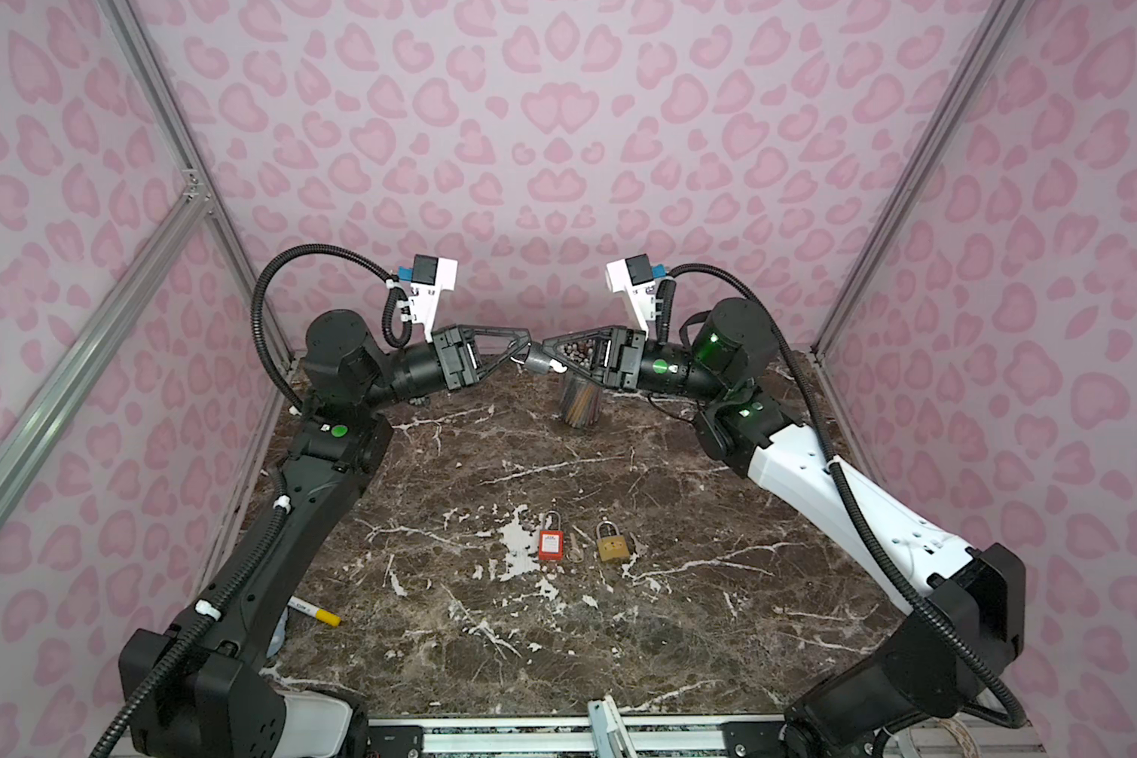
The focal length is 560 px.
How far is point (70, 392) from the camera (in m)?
0.660
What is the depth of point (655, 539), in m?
0.950
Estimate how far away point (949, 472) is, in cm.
91.9
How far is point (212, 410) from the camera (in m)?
1.018
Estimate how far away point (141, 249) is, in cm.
82.0
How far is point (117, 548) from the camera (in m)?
0.788
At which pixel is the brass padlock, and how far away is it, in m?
(612, 546), 0.929 m
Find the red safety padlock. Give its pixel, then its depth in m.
(552, 545), 0.925 m
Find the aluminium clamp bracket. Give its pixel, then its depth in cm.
(616, 756), 72.6 cm
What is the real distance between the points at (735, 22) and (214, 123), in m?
0.801
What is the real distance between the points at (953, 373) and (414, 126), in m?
0.958
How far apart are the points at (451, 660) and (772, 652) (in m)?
0.474
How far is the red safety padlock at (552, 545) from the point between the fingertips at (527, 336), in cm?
43.5
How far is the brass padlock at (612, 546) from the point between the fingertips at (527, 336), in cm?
46.1
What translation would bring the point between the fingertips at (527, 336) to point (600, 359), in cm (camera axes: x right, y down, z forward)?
7.8, 2.8, -2.7
